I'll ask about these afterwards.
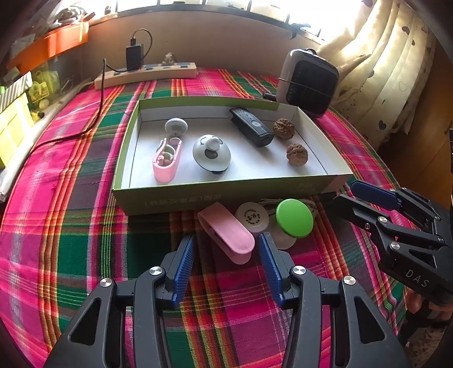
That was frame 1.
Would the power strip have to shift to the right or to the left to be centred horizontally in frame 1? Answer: right
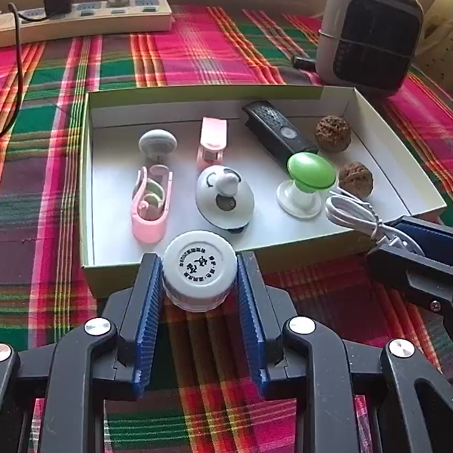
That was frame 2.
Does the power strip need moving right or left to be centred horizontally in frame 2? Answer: right
